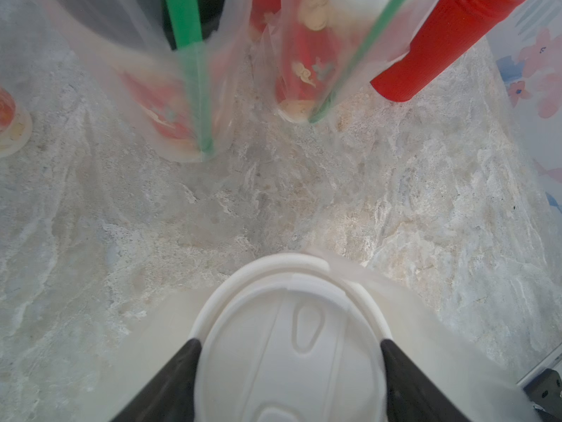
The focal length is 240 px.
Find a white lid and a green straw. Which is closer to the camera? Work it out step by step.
White lid: at (291, 363), depth ~ 8.3 cm
Green straw: at (382, 26), depth ~ 13.9 cm
Compare the depths: 8.3 < 13.9
Answer: white lid
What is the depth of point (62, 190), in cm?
22.5
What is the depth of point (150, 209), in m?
0.24
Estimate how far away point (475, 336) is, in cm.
34.4
